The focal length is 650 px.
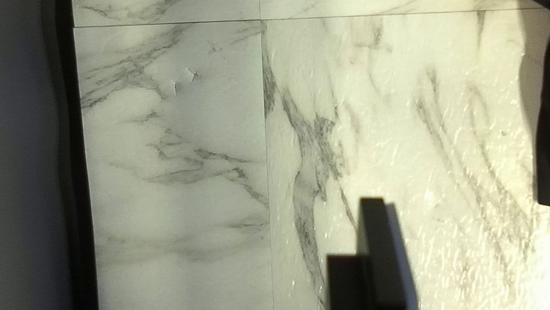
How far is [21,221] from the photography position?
51.6 centimetres

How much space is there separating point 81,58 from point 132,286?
197 millimetres

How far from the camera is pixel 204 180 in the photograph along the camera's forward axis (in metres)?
0.57

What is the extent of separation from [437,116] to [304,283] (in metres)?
0.18

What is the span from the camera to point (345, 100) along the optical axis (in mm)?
558

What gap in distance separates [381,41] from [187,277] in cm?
25.7

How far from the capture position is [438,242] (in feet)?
1.83

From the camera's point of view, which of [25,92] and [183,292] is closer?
[25,92]

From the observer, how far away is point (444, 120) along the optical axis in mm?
552

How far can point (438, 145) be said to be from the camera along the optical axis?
0.55 meters

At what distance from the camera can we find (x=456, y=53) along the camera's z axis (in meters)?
0.55

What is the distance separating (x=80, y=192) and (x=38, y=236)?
5.7 cm

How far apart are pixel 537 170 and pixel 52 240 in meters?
0.41

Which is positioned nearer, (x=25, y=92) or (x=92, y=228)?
(x=25, y=92)

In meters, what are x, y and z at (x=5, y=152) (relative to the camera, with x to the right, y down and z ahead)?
(-0.196, -0.001, 0.501)

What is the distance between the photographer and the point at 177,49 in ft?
1.86

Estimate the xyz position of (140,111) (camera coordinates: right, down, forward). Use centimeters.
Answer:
(-11.2, -3.6, 57.3)

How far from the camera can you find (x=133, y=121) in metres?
0.57

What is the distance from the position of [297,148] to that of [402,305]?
456 mm

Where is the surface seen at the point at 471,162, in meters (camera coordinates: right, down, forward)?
(0.163, 0.006, 0.552)
